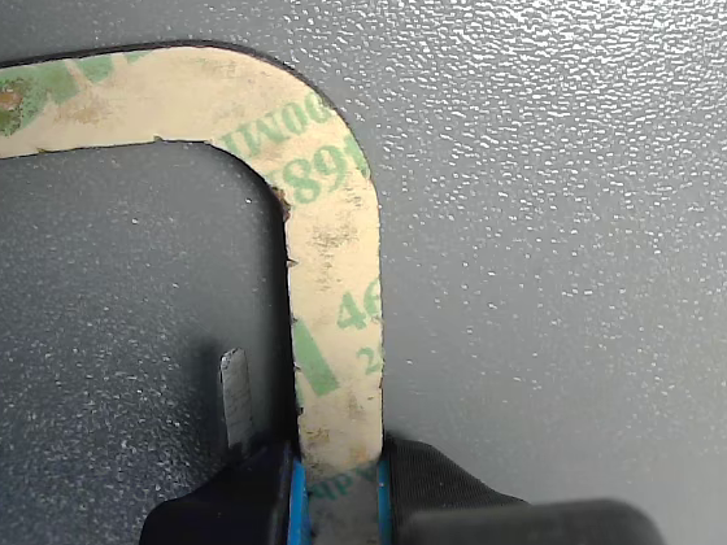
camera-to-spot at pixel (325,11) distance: 97 millimetres.
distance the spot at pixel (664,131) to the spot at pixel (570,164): 14 millimetres.
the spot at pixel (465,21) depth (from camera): 99 millimetres.
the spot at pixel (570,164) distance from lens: 109 millimetres.
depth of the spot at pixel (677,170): 111 millimetres.
